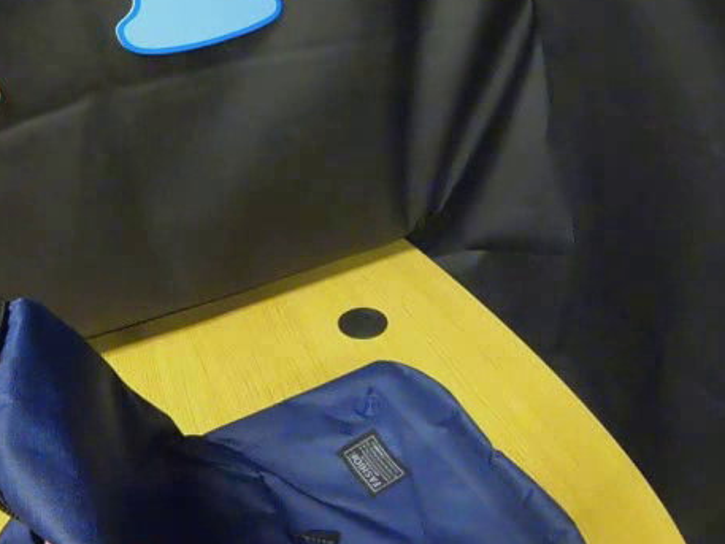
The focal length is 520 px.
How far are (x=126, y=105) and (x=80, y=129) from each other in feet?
0.14

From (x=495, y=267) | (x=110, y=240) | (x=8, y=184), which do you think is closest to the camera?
(x=8, y=184)

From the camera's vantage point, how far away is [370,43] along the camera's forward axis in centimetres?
45.5

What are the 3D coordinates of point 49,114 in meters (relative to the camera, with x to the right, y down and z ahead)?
(-0.220, -0.145, 0.316)

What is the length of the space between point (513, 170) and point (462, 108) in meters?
0.11

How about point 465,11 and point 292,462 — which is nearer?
point 292,462

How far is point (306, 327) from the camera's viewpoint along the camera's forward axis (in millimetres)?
516

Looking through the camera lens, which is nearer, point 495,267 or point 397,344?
point 397,344

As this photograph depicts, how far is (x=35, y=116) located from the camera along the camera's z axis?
309 mm

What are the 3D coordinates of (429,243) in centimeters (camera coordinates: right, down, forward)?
(8.7, -4.1, 65.0)

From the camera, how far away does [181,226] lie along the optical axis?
0.44 m

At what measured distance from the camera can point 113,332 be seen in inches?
19.14

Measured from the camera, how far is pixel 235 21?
36.8 centimetres

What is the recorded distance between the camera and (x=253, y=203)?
46.8 cm

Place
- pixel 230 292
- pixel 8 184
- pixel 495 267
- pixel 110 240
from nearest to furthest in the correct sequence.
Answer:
pixel 8 184, pixel 110 240, pixel 230 292, pixel 495 267

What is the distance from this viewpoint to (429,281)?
0.58 m

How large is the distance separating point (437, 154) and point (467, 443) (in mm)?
353

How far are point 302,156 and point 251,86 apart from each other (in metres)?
0.09

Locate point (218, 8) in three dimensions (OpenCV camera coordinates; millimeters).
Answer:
(-87, -244, 354)

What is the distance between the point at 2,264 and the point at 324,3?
39.6 centimetres

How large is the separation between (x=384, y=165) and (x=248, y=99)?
0.18 m

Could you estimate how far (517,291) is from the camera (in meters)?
0.65

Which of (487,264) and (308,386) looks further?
(487,264)
